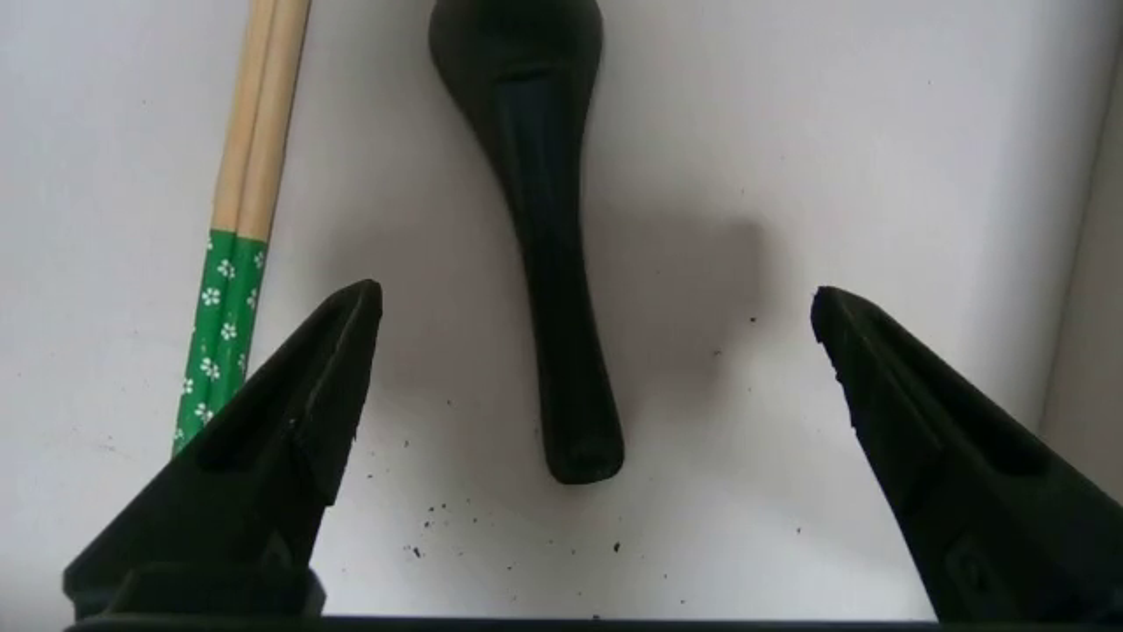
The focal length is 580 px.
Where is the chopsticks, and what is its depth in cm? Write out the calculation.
Location: (246, 176)
Endpoints: (211, 221), (271, 232)
Size in pixels = √((271 − 211)² + (232 − 221)²) = 61 px
Actual size ≈ 1.6 cm
Depth = focal length × actual size ÷ size in pixels = 580 × 1.6 ÷ 61 = 15.2 cm
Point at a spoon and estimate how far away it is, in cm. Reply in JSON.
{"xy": [546, 229], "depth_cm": 15.9}
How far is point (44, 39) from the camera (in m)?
0.159
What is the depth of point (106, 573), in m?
0.062
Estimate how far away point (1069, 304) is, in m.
0.163
